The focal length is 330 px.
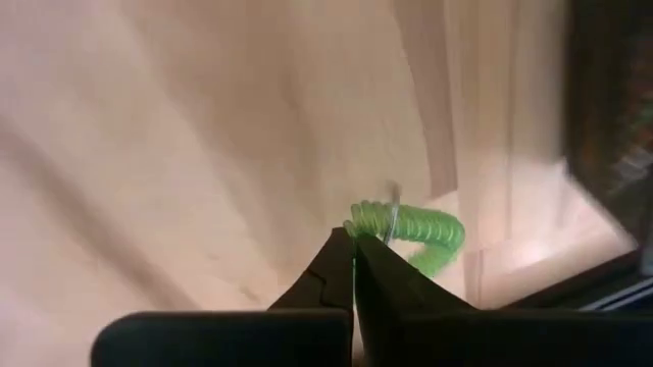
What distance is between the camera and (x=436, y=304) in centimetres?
6.1

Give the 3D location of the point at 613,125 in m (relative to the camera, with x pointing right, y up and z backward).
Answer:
(0.102, 0.021, -0.116)

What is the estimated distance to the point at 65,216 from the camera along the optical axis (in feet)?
0.373

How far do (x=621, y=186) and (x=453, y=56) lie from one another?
0.260ft

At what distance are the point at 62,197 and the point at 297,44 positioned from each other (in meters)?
0.093

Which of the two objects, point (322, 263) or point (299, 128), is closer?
point (322, 263)

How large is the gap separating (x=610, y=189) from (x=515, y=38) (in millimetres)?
70

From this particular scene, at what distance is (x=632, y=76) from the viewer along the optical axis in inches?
4.02

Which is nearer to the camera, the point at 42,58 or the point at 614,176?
the point at 42,58

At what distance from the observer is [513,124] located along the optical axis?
140 mm

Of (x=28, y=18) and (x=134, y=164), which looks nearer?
(x=28, y=18)

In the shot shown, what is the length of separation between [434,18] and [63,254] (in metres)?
0.155

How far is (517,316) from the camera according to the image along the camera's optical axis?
0.118 ft

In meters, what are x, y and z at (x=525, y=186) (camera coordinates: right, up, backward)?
(0.099, 0.000, -0.162)

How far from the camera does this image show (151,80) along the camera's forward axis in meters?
0.098

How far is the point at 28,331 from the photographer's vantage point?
5.35 inches

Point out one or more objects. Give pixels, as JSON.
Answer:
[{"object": "small metal ring", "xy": [393, 216]}]

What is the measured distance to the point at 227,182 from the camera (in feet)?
0.399
